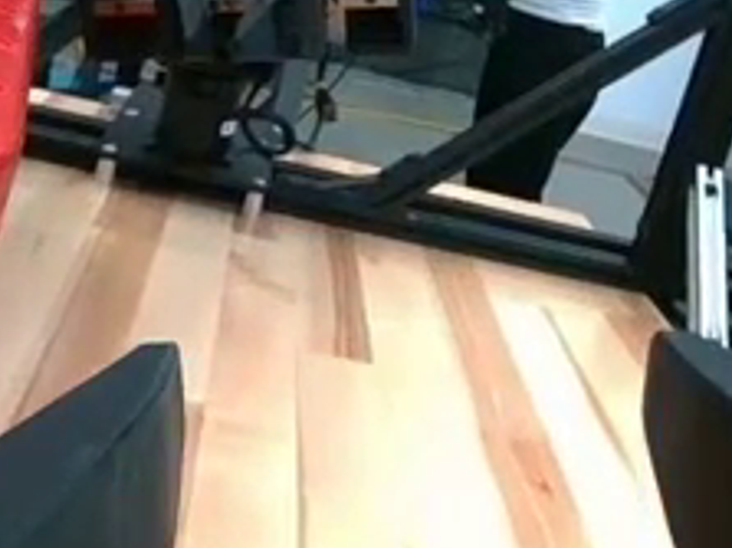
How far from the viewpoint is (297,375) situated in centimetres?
56.3

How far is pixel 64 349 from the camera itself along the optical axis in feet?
1.702

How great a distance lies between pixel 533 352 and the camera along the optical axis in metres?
0.677

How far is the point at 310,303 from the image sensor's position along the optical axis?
0.656 m

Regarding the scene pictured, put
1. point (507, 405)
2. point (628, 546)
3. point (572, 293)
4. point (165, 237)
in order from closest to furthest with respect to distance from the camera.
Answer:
point (628, 546) → point (507, 405) → point (165, 237) → point (572, 293)

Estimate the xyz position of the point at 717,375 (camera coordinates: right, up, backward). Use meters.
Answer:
(0.030, -0.009, -0.094)

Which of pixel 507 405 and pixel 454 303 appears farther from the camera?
pixel 454 303

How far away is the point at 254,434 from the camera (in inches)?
19.55

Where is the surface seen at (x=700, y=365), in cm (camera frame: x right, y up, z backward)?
(3.0, -0.8, -9.7)

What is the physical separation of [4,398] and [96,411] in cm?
40.6

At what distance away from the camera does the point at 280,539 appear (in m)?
0.430

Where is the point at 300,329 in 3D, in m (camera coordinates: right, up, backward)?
(-0.038, -0.031, -0.616)

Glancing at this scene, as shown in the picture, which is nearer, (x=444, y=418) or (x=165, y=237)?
(x=444, y=418)

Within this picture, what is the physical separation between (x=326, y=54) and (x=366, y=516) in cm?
27.6

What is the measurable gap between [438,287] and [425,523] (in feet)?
0.942

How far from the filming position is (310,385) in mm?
556

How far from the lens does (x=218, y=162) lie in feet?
2.575

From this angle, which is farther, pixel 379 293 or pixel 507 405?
pixel 379 293

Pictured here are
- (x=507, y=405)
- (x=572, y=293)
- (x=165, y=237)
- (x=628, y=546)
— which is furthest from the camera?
(x=572, y=293)

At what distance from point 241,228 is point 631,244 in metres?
0.327

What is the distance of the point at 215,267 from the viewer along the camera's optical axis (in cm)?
66.6

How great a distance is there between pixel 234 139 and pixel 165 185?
0.207 feet

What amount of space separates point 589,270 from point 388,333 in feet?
0.829
